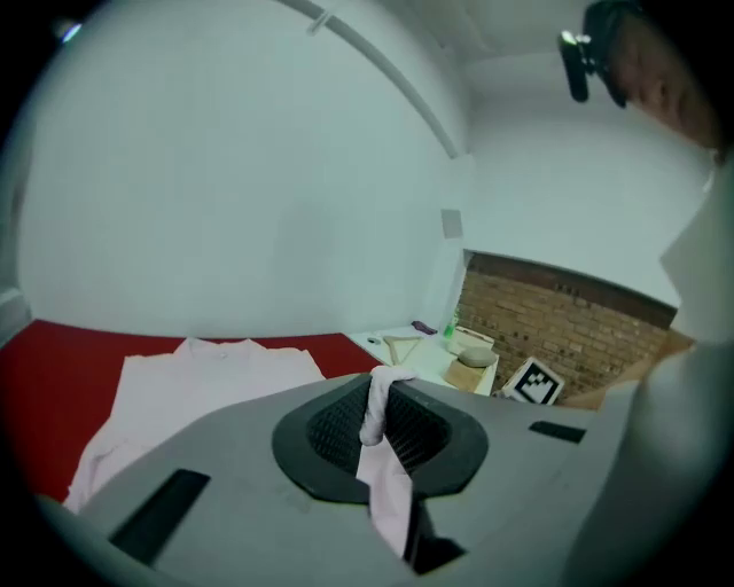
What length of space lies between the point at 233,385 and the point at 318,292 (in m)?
0.420

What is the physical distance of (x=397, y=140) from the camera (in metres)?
0.708

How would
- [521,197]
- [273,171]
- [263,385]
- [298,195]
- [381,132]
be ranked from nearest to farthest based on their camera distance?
[263,385], [273,171], [298,195], [381,132], [521,197]

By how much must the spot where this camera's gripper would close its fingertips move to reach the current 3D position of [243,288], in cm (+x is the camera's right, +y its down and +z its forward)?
(-39.2, -6.1, 34.6)

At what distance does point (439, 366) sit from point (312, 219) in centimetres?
74.8

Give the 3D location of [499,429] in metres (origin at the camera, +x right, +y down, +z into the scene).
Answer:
(0.046, 0.050, 0.043)

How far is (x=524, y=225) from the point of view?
91.3cm

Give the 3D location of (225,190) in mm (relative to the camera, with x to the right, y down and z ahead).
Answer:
(-394, -271, 348)

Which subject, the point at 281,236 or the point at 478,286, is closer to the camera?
the point at 281,236

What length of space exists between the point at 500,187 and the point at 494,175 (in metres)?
0.118

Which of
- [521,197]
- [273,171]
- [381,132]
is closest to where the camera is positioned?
[273,171]

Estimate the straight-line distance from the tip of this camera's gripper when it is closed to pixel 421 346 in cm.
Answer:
79.0

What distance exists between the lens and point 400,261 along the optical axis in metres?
0.951

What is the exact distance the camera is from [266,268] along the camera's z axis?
492 millimetres

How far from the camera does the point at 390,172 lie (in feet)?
2.420

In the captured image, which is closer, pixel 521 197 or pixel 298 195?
pixel 298 195

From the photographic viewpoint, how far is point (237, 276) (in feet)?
1.431

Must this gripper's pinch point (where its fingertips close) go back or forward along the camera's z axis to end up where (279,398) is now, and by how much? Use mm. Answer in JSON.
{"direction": "back", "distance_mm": 43}

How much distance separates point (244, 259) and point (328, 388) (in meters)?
0.517

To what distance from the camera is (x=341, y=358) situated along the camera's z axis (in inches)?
21.79

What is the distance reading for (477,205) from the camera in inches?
44.33

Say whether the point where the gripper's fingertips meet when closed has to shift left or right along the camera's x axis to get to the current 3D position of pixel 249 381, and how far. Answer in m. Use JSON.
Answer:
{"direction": "left", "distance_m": 0.278}

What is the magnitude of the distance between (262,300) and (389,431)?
0.552m

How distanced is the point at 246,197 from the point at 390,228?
0.629 meters

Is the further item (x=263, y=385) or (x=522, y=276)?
(x=522, y=276)

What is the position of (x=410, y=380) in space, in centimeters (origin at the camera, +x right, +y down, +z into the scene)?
(2.4, 5.4, 9.7)

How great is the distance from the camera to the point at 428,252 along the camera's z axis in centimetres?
114.1
